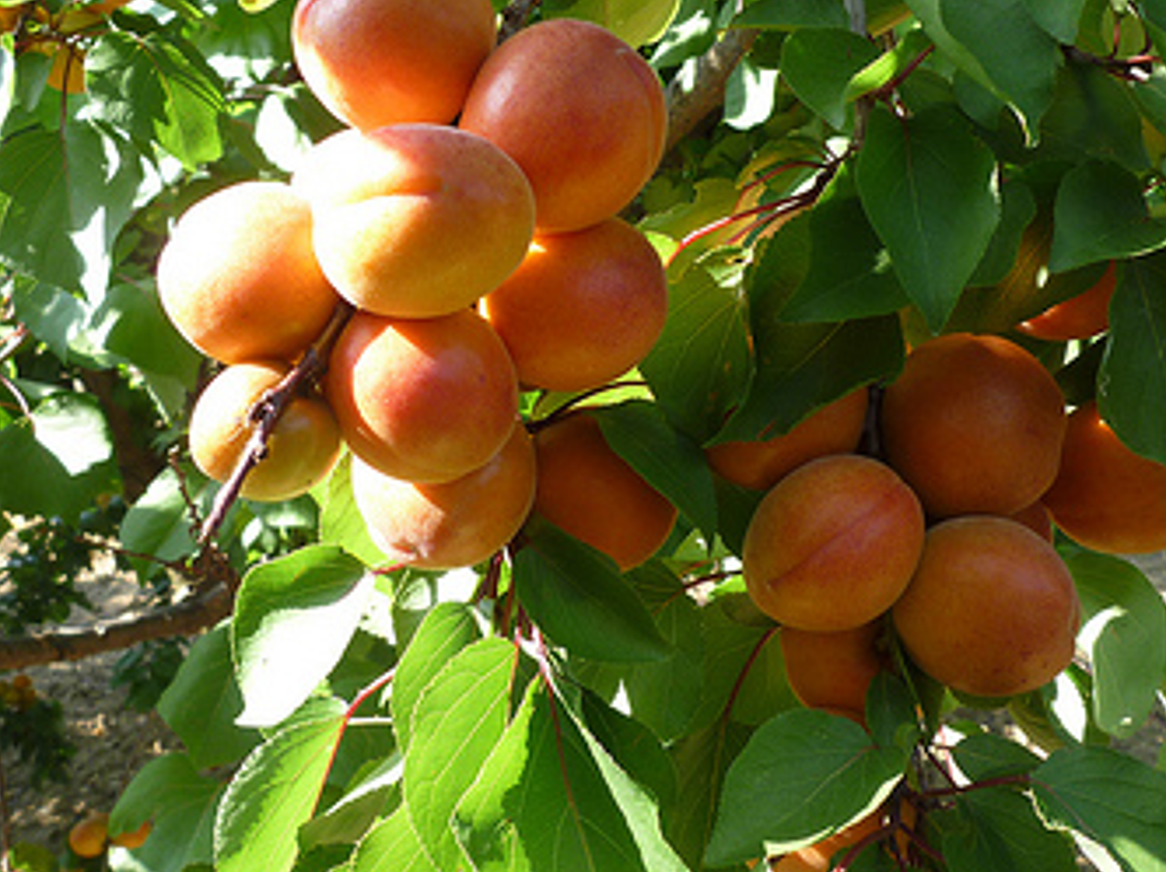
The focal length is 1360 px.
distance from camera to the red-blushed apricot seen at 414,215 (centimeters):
26.2
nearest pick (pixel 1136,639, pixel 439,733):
pixel 439,733
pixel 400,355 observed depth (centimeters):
27.2
